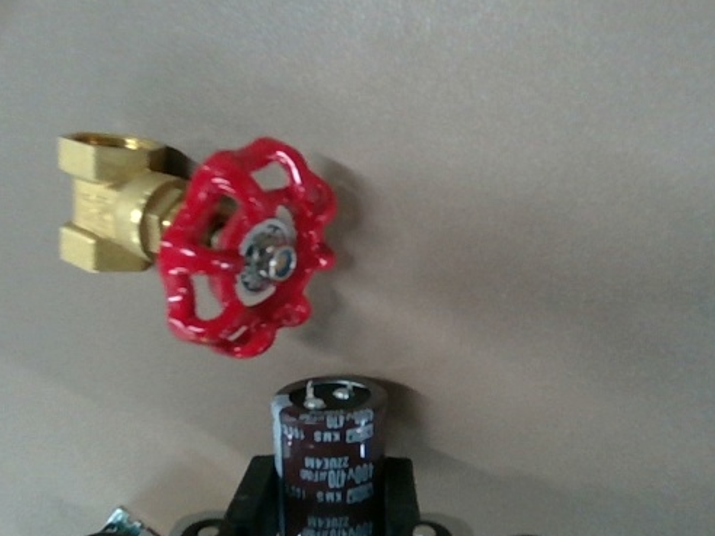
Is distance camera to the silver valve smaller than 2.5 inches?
silver valve not found
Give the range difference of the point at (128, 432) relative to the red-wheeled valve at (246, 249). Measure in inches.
2.7 inches
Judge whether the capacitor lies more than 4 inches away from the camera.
yes
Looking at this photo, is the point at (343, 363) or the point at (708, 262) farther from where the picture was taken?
the point at (343, 363)
